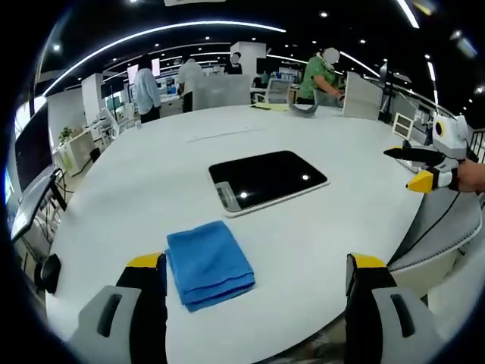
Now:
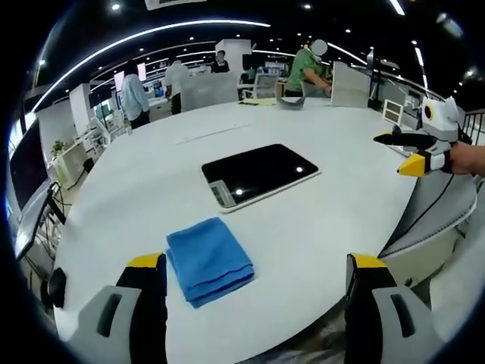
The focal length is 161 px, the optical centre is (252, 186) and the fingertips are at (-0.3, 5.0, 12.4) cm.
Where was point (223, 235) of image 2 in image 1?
[225, 240]
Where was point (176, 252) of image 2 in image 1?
[175, 253]
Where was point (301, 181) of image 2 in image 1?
[309, 191]
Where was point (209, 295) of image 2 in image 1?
[206, 300]
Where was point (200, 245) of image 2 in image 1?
[201, 248]
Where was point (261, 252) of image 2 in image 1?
[262, 261]
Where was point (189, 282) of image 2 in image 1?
[186, 285]
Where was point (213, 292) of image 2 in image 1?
[210, 298]
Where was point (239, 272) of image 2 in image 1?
[239, 280]
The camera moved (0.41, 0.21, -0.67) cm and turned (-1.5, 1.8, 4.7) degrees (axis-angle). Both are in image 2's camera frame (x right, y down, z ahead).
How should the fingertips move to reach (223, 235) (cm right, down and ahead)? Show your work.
Match in image 1: (225, 240)
Lens distortion: small
With the camera's turn undone = (225, 240) rotated by (1.5, -1.8, -4.7) degrees = (224, 238)
Shift in y = 238 − 235 = 3 px, too small to triangulate
Depth ≈ 20.7 cm
Right of the camera ≈ -3.9 cm
Down from the camera ≈ 6.6 cm
Offset = (right, down, depth) − fingertips = (-3.9, 6.6, 20.7) − (-0.3, 5.0, 12.4) = (-3.6, 1.6, 8.3) cm
Between the fingers? no
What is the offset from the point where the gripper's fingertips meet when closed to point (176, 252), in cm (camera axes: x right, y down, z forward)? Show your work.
Match in image 1: (175, 253)
Lens distortion: too large to triangulate
Depth ≈ 18.4 cm
Right of the camera ≈ -10.2 cm
Down from the camera ≈ 8.8 cm
Offset = (right, down, depth) − fingertips = (-10.2, 8.8, 18.4) − (-0.3, 5.0, 12.4) = (-9.9, 3.8, 6.0) cm
Between the fingers? no
